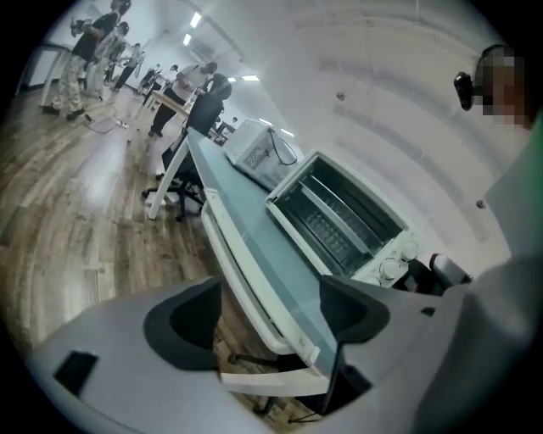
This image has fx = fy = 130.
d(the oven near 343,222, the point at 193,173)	105 centimetres
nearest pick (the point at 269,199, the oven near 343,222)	the oven near 343,222
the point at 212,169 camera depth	35 centimetres
